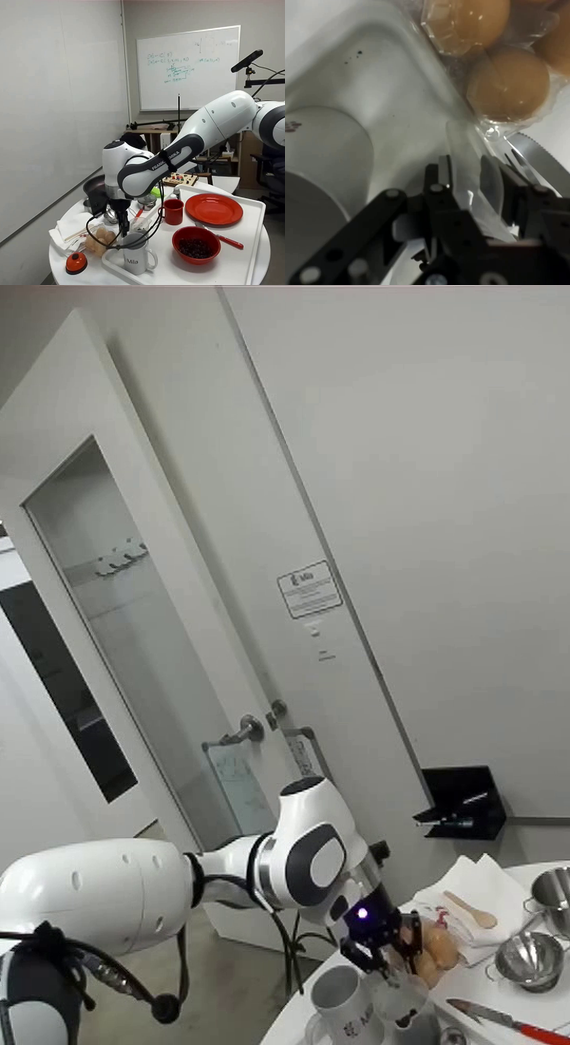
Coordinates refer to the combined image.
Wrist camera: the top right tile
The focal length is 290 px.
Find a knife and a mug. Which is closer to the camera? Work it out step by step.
Knife: at (550, 170), depth ≈ 23.1 cm
Mug: at (334, 138), depth ≈ 16.4 cm
Compare the depths: 16.4 < 23.1
Answer: mug
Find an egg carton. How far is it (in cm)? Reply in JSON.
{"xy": [533, 28], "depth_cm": 14.6}
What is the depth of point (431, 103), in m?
0.208
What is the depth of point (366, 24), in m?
0.169
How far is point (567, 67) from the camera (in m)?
0.150
